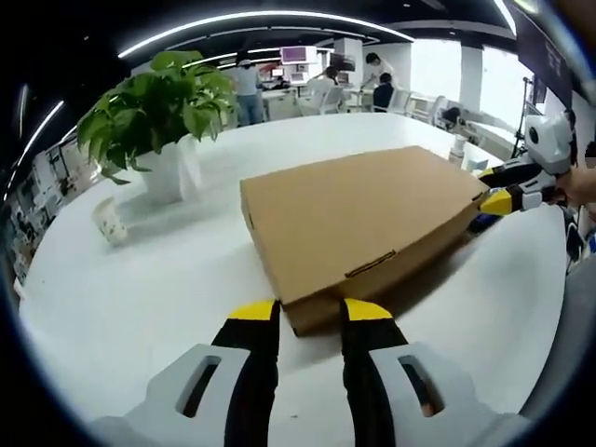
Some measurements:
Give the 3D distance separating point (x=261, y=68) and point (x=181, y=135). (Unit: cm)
Roughly 650.1 cm.
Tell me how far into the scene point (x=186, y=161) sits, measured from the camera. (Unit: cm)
Roughly 34.1 cm.
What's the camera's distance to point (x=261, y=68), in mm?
Roughly 4835 mm.
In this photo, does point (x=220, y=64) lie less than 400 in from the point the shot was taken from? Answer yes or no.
Yes.
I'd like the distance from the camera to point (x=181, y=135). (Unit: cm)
Roughly 29.0 cm.
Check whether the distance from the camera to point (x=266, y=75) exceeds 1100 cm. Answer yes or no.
No.
